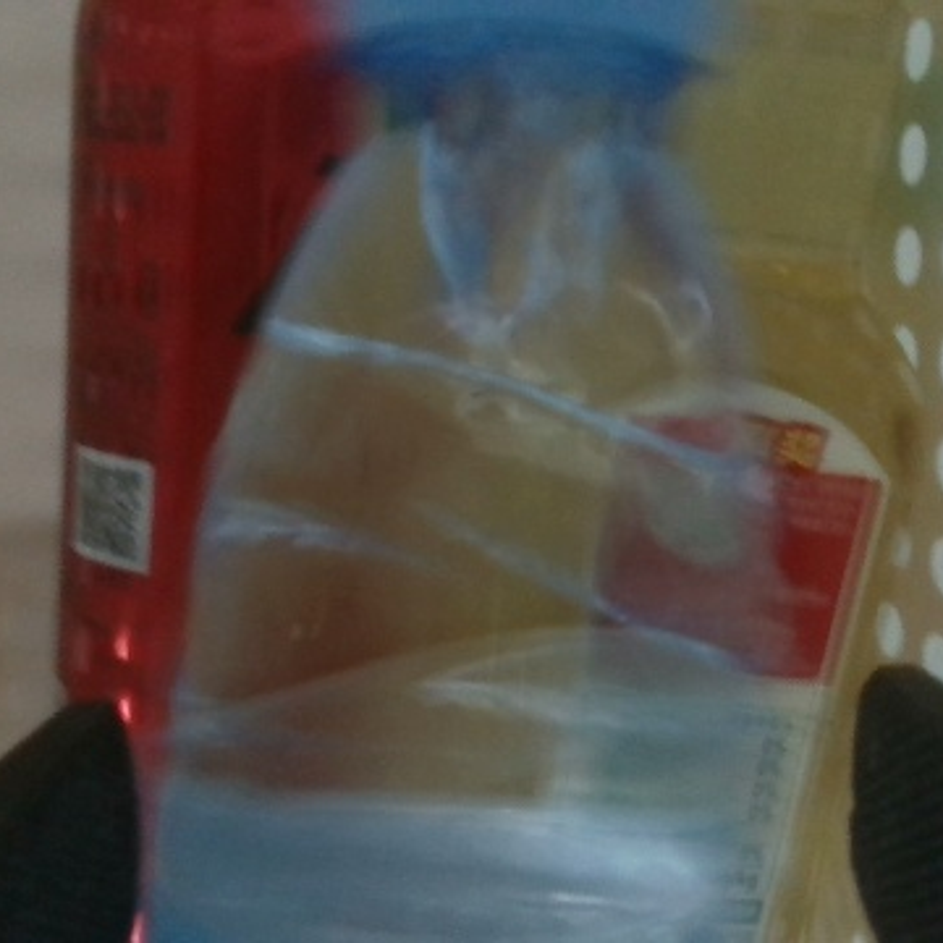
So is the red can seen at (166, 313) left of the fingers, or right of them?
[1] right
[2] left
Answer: [2]
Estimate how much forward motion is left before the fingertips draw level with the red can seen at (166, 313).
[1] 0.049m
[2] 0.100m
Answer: [2]
